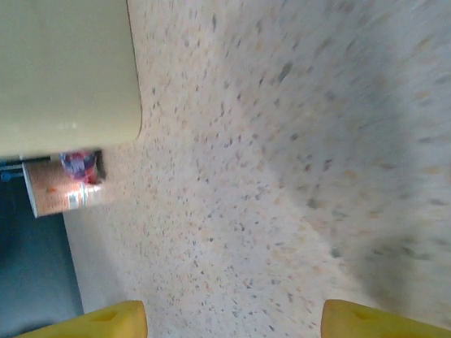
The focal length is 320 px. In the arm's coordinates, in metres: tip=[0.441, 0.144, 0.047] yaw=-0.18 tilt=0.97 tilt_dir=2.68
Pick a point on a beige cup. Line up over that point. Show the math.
Beige cup: at (49, 73)
Going straight down, the gripper lands at: (312, 282)
Gap right in the image ≈ -0.141 m
Gap up in the image ≈ 0.084 m
Image right, in the arm's axes = (cos(yaw), sin(yaw)) = (cos(-0.18), sin(-0.18)) = (0.984, -0.179)
Image up, in the arm's axes = (-sin(yaw), cos(yaw)) = (0.179, 0.984)
Move = gap right × image right + gap up × image up = -0.141 × (0.984, -0.179) + 0.084 × (0.179, 0.984) = (-0.124, 0.108) m
Goal = tip + move = (0.441, 0.144) + (-0.124, 0.108) = (0.317, 0.252) m
Distance to move = √((-0.124)² + 0.108²) = 0.164 m
Lined up already (within 0.02 m)? 0.164 ≥ 0.02, so no
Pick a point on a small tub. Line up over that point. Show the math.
Small tub: at (60, 185)
Going straight down, the gripper lands at: (312, 282)
Gap right in the image ≈ -0.395 m
Gap up in the image ≈ -0.020 m, after correcting for the viewing angle (in raw pixels, the point is above the landing spot)
Image right, in the arm's axes = (cos(yaw), sin(yaw)) = (cos(-0.18), sin(-0.18)) = (0.984, -0.179)
Image up, in the arm's axes = (-sin(yaw), cos(yaw)) = (0.179, 0.984)
Move = gap right × image right + gap up × image up = -0.395 × (0.984, -0.179) + (-0.020) × (0.179, 0.984) = (-0.392, 0.051) m
Goal = tip + move = (0.441, 0.144) + (-0.392, 0.051) = (0.049, 0.195) m
Distance to move = √((-0.392)² + 0.051²) = 0.395 m
Lined up already (within 0.02 m)? 0.395 ≥ 0.02, so no
